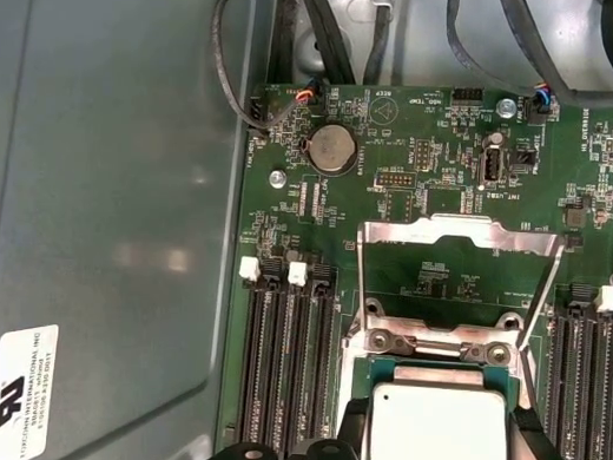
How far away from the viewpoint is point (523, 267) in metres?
0.183

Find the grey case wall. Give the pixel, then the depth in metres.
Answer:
[97,181], 0.122 metres

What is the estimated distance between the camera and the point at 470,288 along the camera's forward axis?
0.613 ft

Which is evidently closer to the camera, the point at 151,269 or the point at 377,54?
the point at 151,269

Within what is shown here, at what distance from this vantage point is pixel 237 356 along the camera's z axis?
0.205m

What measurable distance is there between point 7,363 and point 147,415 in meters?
0.066

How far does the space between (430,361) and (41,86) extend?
0.462 ft

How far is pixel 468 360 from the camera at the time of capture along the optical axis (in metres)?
0.169

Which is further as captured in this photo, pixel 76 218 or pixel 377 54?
pixel 377 54

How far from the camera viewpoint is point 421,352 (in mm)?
174

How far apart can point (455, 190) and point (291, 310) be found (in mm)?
84

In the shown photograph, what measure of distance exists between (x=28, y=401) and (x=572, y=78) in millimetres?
225

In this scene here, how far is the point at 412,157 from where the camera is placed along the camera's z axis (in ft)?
0.643

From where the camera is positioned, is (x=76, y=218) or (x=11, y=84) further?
(x=76, y=218)

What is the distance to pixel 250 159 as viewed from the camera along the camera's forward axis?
0.211 m

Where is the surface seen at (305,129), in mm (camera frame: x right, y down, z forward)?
(0, -44, 206)

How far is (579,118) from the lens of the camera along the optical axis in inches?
7.21

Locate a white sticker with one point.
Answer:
(19,398)

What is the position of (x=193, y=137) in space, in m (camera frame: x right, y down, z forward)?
(-0.041, -0.033, 0.170)
